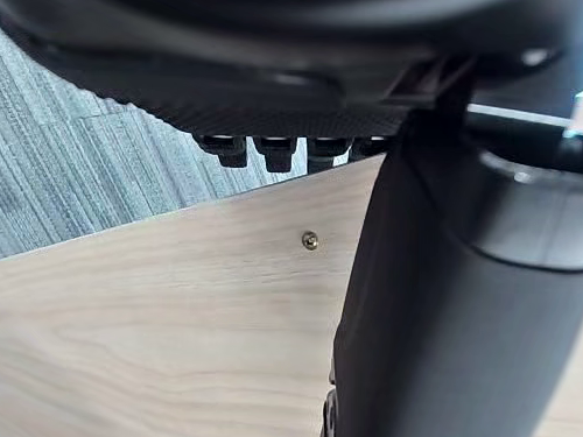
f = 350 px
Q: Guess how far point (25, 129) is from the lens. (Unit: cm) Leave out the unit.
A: 64.6
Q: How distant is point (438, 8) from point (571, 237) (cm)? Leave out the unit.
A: 3.0
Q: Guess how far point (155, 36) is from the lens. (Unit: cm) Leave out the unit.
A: 4.5
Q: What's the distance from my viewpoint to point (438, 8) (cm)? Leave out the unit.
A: 3.9
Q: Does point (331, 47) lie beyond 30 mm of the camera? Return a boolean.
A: true
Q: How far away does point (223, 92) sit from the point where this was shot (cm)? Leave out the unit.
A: 5.4
